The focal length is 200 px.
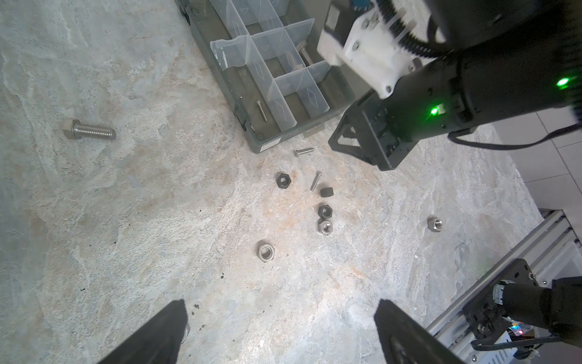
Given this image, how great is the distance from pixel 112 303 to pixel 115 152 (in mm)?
179

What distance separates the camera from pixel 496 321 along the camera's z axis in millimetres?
374

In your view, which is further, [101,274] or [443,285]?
[443,285]

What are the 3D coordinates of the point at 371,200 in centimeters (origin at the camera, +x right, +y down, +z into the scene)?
(16.3, 1.5, 37.4)

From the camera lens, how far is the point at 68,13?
0.294 metres

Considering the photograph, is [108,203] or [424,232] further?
[424,232]

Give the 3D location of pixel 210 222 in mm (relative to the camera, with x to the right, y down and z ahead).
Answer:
(-103, 40, 292)

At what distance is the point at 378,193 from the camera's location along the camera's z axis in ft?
1.251

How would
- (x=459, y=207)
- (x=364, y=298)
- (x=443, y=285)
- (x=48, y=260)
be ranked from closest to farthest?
(x=48, y=260), (x=364, y=298), (x=443, y=285), (x=459, y=207)

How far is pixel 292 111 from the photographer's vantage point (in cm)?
35.9

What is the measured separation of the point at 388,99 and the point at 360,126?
0.032 meters

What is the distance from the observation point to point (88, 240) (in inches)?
9.85

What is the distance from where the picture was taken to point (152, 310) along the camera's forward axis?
0.836ft

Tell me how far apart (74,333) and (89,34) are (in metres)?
0.372

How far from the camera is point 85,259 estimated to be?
246mm

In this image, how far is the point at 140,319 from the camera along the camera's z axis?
25.0 cm

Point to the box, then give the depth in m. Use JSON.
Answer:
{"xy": [273, 143], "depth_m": 0.316}

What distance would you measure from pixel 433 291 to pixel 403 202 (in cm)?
15.8
